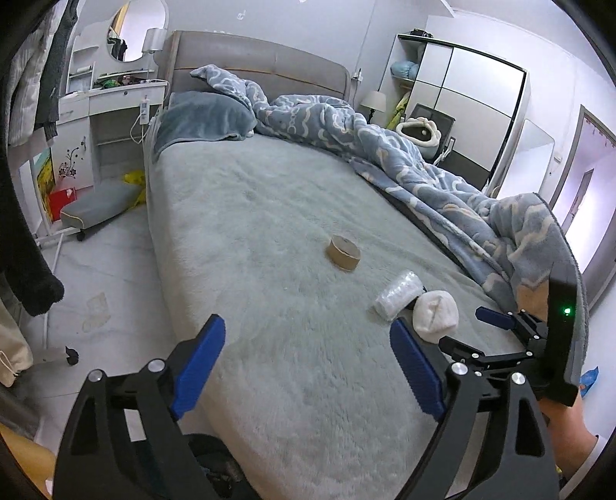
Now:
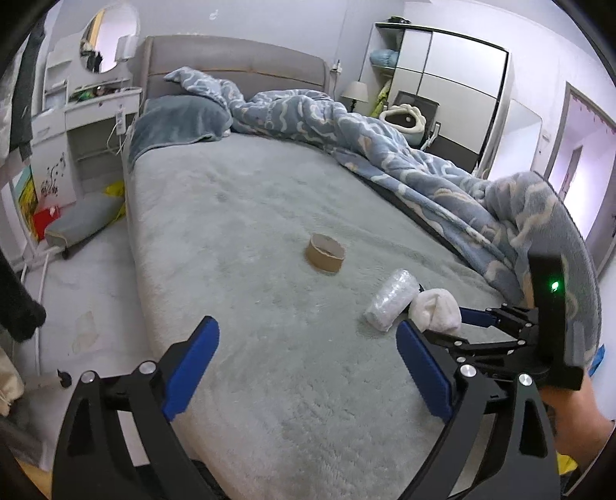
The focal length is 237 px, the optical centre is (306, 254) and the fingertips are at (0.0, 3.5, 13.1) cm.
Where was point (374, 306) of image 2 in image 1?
[382, 298]
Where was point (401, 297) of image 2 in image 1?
[406, 292]
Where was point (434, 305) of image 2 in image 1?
[437, 305]
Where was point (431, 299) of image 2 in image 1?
[434, 299]
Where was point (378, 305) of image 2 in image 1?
[385, 298]
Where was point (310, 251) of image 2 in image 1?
[331, 250]
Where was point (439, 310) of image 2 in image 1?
[441, 309]
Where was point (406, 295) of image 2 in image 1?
[410, 291]
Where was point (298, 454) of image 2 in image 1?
[317, 418]
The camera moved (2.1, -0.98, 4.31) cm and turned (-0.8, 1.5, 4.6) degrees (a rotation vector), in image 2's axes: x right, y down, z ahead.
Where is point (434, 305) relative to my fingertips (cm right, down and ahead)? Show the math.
In image 1: (437, 305)
Lens distortion: too large to triangulate
Depth by eye ≈ 21.2 cm
Right of the camera ≈ 13.1 cm
Down from the camera ≈ 5.2 cm
From the fingertips = (right, down, depth) − fingertips = (13.1, 5.2, 21.2) − (0.0, 3.5, 13.1) = (13.1, 1.7, 8.1) cm
If I closed now, would that point be between the fingertips? no
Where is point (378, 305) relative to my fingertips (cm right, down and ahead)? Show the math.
In image 1: (385, 298)
Lens distortion: small
With the camera's turn undone = (385, 298) rotated by (0.8, -1.5, -4.6) degrees = (381, 288)
Disparity in y = 288 − 305 = -17 px
Pixels from centre = 288 − 254 = 34 px
Depth = (focal length × move down − pixels from centre × move ahead) ÷ disparity = (237 × (-0.98) − 34 × 4.31) ÷ (-17) = (-232.26 − 146.54) ÷ (-17) = -378.8 ÷ (-17) = 22.3 cm
Right of the camera ≈ 7.2 cm
Down from the camera ≈ 5.1 cm
From the fingertips = (right, down, depth) − fingertips = (7.2, 5.1, 22.3) − (0.0, 3.5, 13.1) = (7.2, 1.6, 9.2) cm
If I closed now, would that point be between the fingertips? no
